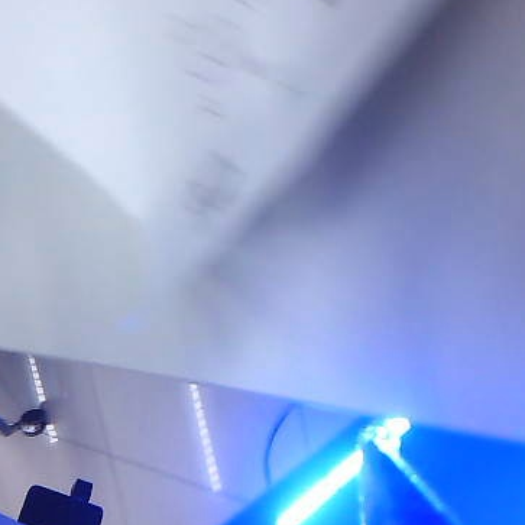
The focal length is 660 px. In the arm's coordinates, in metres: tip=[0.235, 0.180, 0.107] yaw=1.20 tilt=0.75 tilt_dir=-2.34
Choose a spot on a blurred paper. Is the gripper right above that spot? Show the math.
Blurred paper: at (169, 9)
Spot straight below the gripper: (395, 284)
Gap right in the image ≈ -0.071 m
Gap up in the image ≈ 0.060 m
Image right, in the arm's axes = (cos(yaw), sin(yaw)) = (cos(1.20), sin(1.20)) = (0.362, 0.932)
Image up, in the arm's axes = (-sin(yaw), cos(yaw)) = (-0.932, 0.362)
Move = gap right * image right + gap up * image up = -0.071 * (0.362, 0.932) + 0.060 * (-0.932, 0.362) = (-0.082, -0.044) m
Target = tip + move = (0.235, 0.180) + (-0.082, -0.044) = (0.153, 0.136) m
Length of the move = sqrt((-0.082)^2 + (-0.044)^2) = 0.093 m
Lined up (within 0.02 m)? 0.093 >= 0.02, so no
